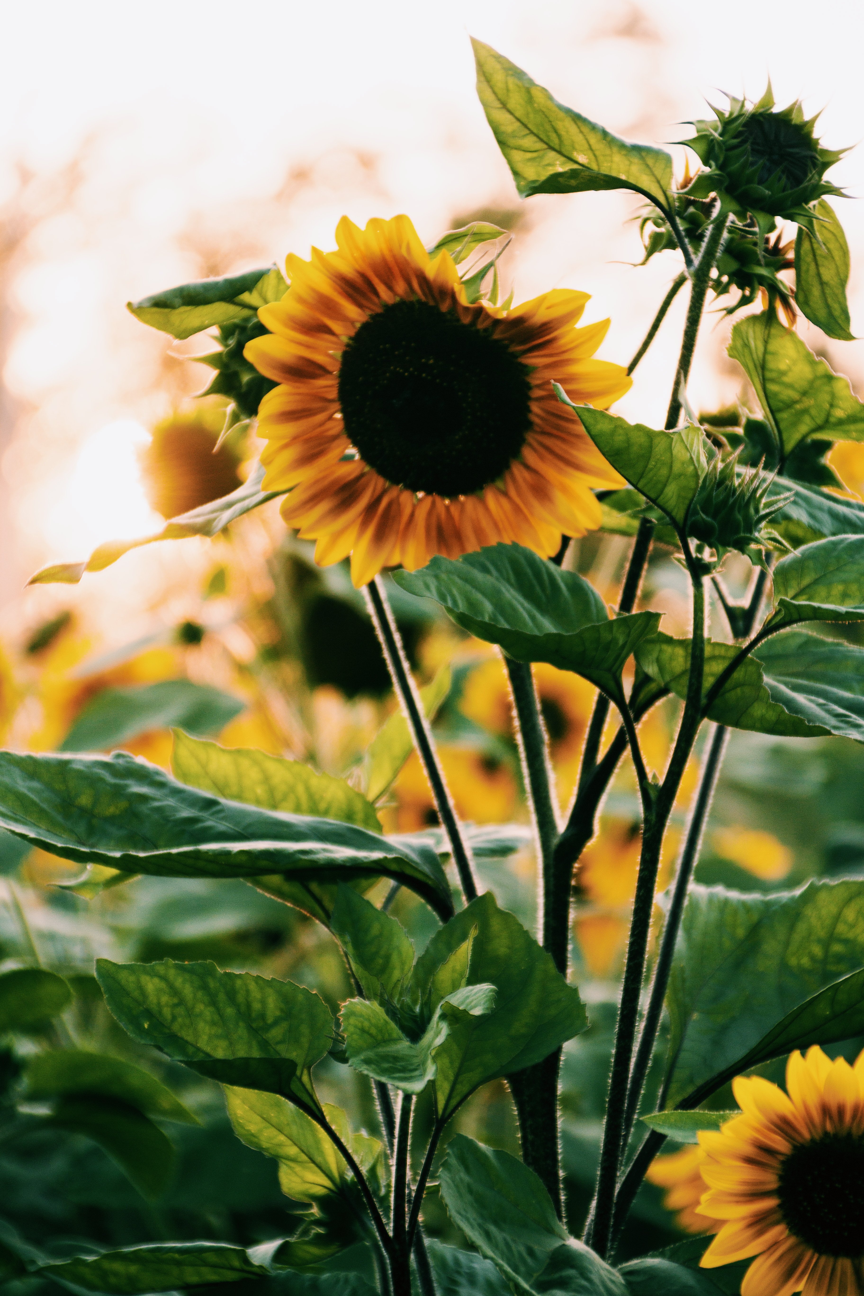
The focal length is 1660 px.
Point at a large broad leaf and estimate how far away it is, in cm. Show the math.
Pixel: (533, 612)
Edge pixels: (398, 573), (631, 651)
Size in the image = √((631 - 398)² + (651 - 573)²) = 246 px
Real size ≈ 7.9 cm
Depth = focal length · real size / size in the image = 1660 · 7.9 / 246 = 53.3 cm
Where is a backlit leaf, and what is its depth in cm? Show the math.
Pixel: (561, 139)
Edge pixels: (478, 90), (670, 204)
Size in the image = √((670 - 478)² + (204 - 90)²) = 223 px
Real size ≈ 7.8 cm
Depth = focal length · real size / size in the image = 1660 · 7.8 / 223 = 58.1 cm
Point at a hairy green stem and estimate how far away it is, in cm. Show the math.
Pixel: (420, 727)
Edge pixels: (373, 579), (474, 898)
Size in the image = √((474 - 373)² + (898 - 579)²) = 335 px
Real size ≈ 12.8 cm
Depth = focal length · real size / size in the image = 1660 · 12.8 / 335 = 63.4 cm
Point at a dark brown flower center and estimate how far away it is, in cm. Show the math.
Pixel: (433, 401)
Edge pixels: (358, 331), (508, 465)
Size in the image = √((508 - 358)² + (465 - 331)²) = 201 px
Real size ≈ 7.8 cm
Depth = focal length · real size / size in the image = 1660 · 7.8 / 201 = 64.4 cm
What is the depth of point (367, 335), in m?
0.636
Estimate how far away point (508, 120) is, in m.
0.586
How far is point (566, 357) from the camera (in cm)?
61.9
